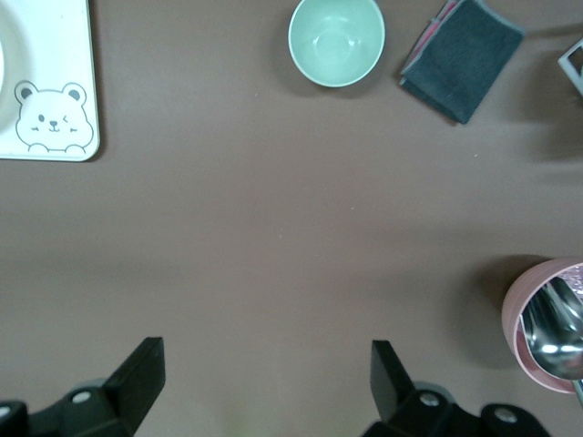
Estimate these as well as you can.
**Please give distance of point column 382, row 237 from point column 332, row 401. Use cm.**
About 30.4 cm

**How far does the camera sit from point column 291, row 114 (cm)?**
About 51.0 cm

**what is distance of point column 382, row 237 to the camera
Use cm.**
About 54.7 cm

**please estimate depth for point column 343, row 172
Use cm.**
About 52.7 cm

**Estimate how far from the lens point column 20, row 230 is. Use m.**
About 0.557 m

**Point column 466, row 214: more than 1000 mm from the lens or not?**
No

